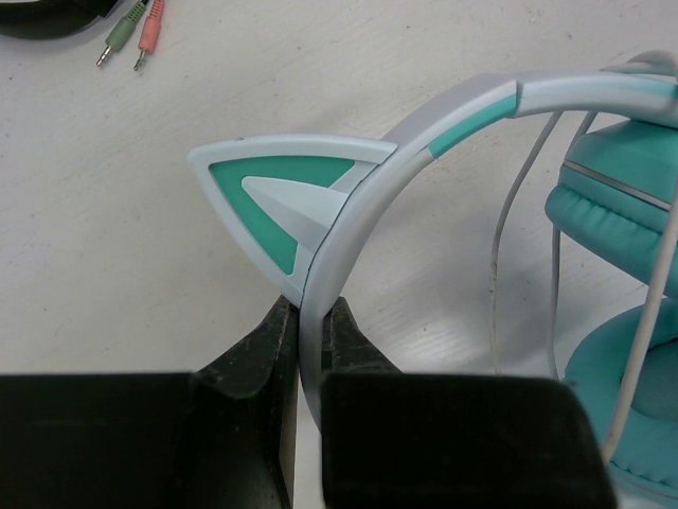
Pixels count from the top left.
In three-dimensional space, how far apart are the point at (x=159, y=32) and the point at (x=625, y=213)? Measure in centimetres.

That's roughly 27.2 cm.

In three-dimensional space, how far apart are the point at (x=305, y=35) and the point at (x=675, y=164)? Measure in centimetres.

That's roughly 21.7 cm.

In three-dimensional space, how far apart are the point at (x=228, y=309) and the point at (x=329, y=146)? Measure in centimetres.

That's roughly 18.7 cm.

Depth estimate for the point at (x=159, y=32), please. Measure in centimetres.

The camera is 25.9 cm from the point at (x=159, y=32).

